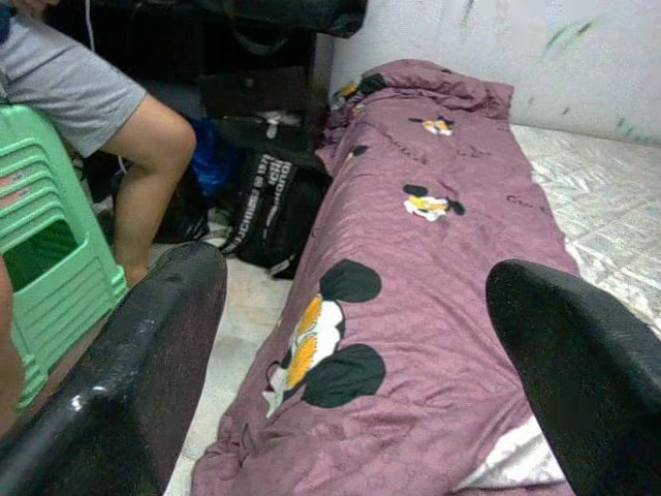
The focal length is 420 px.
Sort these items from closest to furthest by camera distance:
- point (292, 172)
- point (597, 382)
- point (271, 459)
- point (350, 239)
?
point (597, 382) < point (271, 459) < point (350, 239) < point (292, 172)

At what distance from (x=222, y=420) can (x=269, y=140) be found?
0.742 meters

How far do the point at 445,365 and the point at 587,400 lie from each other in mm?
456

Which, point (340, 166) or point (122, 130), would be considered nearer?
point (122, 130)

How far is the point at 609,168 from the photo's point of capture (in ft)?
3.886

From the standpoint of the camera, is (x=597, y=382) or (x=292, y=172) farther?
(x=292, y=172)

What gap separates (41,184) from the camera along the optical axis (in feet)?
2.521

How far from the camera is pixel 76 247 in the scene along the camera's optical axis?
2.868 ft

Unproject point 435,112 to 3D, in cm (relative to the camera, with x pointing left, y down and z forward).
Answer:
(-31.3, -41.2, 127.1)

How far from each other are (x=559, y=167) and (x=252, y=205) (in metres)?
0.852

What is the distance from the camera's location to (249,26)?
999 mm

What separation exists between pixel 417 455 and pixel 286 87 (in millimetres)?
963

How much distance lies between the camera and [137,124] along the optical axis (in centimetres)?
83.1

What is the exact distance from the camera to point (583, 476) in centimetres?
6.9

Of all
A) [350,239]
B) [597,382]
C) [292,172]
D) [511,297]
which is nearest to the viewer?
[597,382]

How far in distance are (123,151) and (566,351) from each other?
93.1cm

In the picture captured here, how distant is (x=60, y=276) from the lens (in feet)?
2.723

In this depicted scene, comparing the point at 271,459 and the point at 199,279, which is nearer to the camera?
the point at 199,279

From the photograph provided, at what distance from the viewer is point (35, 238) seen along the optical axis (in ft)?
2.676

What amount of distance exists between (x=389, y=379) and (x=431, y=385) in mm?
47

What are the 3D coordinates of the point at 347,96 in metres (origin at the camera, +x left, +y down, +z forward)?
(-0.050, -0.493, 1.368)

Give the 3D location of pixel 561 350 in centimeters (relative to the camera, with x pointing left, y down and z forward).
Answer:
(-4.1, 1.8, 7.4)

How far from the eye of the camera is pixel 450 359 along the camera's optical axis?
507 mm
